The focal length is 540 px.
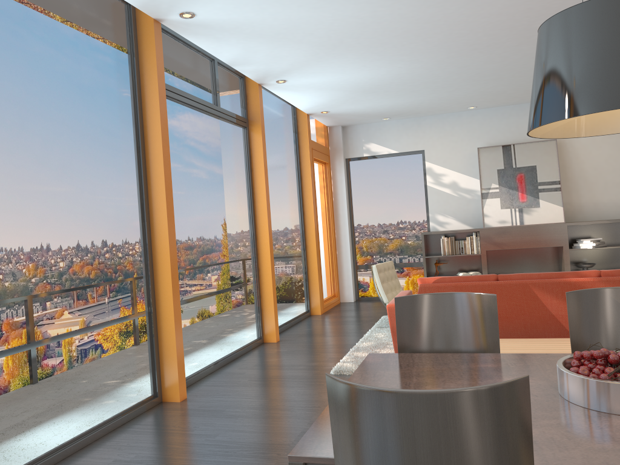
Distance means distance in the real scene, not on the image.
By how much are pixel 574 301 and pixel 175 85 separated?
156 inches

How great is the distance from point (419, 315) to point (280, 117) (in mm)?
5572

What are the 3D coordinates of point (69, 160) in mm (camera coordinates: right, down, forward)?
(-1631, -454, 3637)

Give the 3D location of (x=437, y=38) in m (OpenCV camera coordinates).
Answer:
(1.27, -1.89, 5.36)

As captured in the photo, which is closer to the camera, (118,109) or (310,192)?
(118,109)

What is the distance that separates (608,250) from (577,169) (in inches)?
53.7

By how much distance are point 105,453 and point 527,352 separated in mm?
2907

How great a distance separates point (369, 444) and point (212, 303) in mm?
4364

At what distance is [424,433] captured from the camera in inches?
45.1

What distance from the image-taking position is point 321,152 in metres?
9.06

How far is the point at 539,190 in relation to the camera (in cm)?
848

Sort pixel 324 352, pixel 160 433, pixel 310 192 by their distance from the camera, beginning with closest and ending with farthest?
1. pixel 160 433
2. pixel 324 352
3. pixel 310 192

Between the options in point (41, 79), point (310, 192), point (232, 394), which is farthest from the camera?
point (310, 192)

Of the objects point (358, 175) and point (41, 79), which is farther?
point (358, 175)

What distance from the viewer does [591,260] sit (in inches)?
330

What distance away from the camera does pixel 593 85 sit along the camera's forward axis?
156 centimetres

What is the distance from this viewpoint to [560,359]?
74.3 inches

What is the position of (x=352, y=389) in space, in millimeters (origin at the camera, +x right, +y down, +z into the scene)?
(98, 370, 1227)

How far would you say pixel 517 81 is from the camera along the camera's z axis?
7.30 meters

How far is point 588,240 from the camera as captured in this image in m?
7.96

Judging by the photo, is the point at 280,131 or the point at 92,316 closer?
the point at 92,316

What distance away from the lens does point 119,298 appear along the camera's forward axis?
4.04 meters

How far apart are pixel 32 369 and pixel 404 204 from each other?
7188mm
